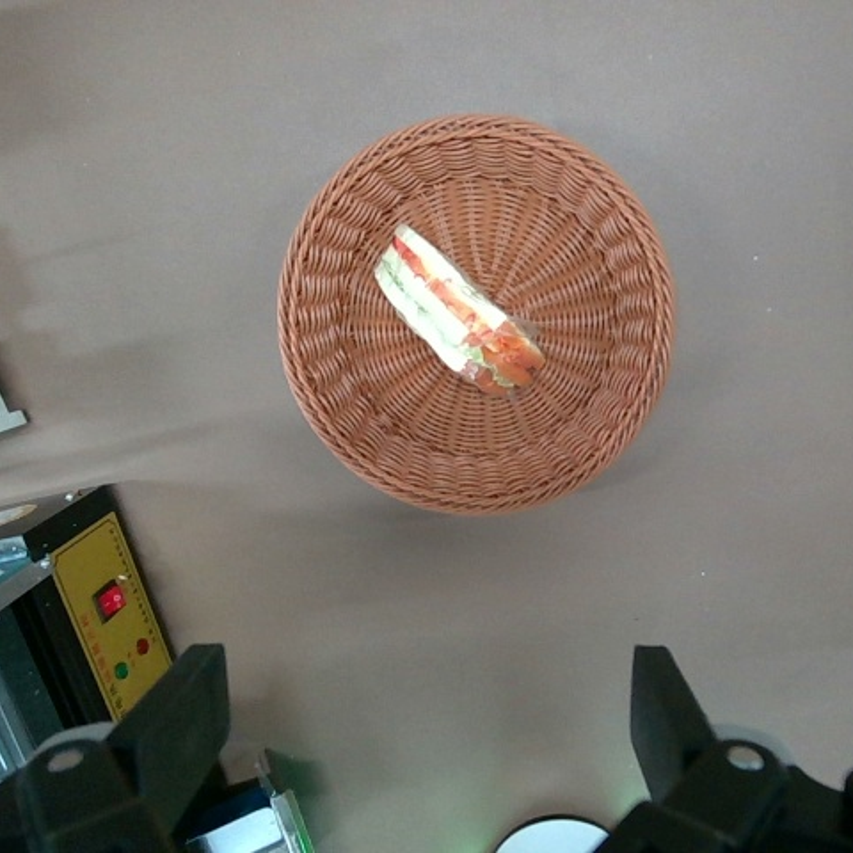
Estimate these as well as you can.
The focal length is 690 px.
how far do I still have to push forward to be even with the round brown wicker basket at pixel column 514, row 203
39.7 cm
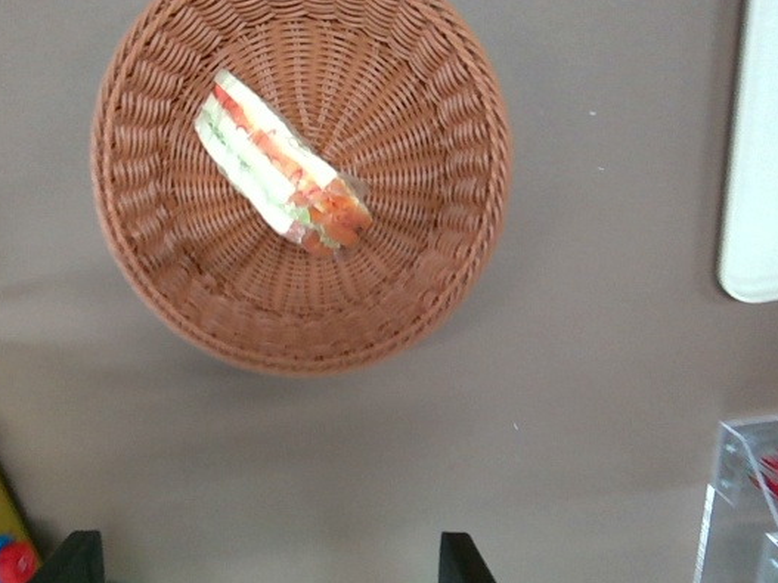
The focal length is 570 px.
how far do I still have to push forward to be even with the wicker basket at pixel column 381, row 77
28.7 cm
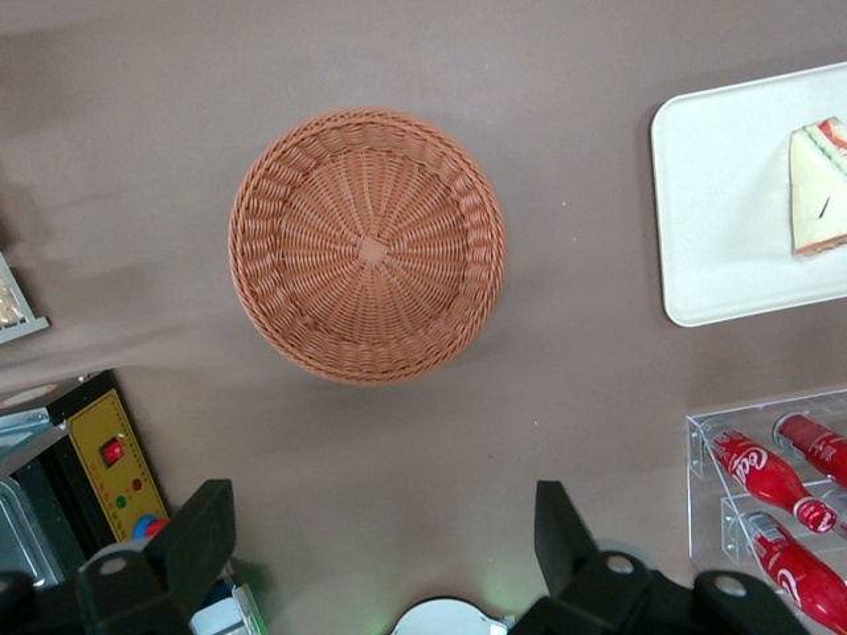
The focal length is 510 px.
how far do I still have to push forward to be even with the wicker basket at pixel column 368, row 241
43.4 cm
